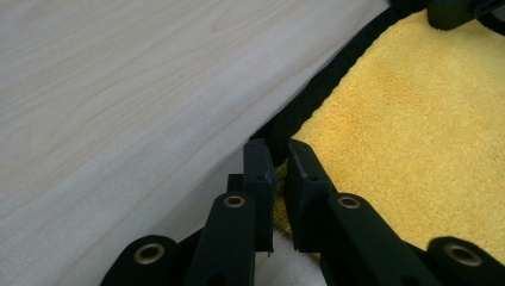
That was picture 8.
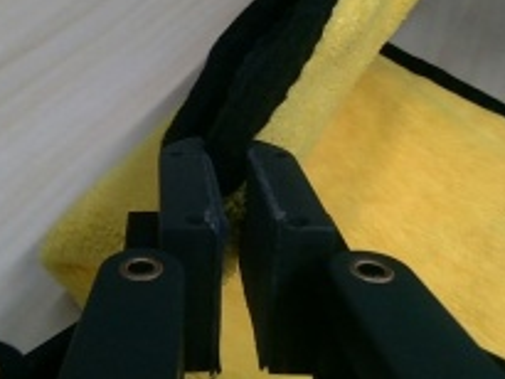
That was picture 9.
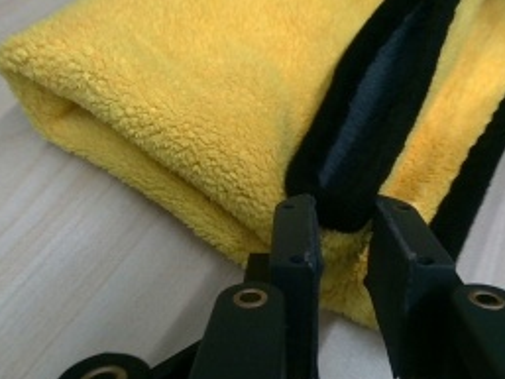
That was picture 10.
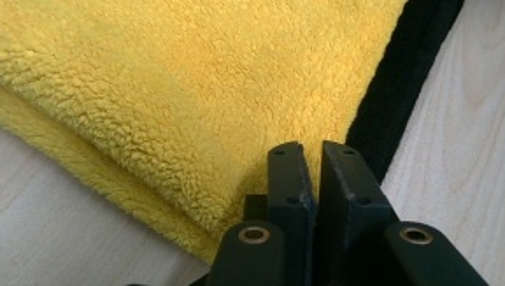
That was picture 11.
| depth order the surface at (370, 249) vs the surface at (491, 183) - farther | The surface at (491, 183). |
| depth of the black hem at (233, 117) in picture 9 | 10.7 centimetres. |
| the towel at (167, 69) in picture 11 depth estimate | 10.5 centimetres. |
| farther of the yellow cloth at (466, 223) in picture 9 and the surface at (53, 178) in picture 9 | The yellow cloth at (466, 223) in picture 9. |
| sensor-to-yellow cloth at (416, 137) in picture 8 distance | 11.0 centimetres. |
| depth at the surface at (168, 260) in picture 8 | 5.5 centimetres. |
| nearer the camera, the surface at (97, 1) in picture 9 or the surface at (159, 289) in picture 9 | The surface at (159, 289) in picture 9. |
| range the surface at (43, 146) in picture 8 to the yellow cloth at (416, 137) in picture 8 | 16.1 centimetres. |
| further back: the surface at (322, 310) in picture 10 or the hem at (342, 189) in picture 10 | The surface at (322, 310) in picture 10. |
